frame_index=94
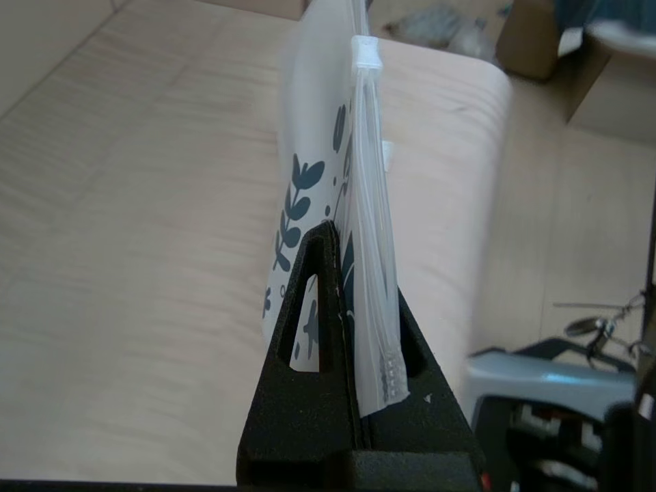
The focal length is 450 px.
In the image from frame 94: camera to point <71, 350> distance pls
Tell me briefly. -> 22.3 cm.
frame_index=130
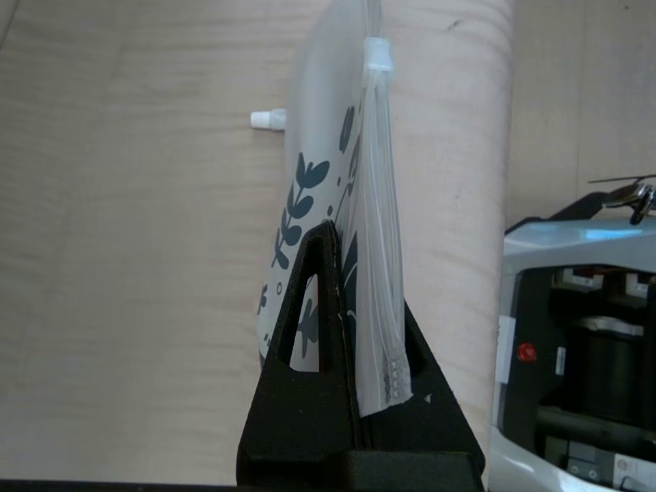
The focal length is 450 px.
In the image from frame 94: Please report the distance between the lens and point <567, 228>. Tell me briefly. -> Approximately 121.3 cm.
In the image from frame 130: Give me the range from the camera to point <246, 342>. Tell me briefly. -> About 23.7 cm.
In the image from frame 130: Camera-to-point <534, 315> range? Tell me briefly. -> 74.2 cm or so.
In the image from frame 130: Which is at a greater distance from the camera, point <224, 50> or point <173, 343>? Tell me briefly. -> The more distant is point <224, 50>.
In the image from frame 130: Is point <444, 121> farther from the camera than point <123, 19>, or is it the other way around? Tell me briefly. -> Looks like point <123, 19>.
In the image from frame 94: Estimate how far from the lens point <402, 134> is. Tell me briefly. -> Its depth is about 32.6 cm.
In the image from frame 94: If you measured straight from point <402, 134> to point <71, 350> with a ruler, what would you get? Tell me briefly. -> I get 25.3 cm.
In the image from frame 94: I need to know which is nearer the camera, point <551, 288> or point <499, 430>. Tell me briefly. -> Should be point <499, 430>.
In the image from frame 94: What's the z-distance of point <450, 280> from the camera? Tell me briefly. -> 26.2 cm or so.
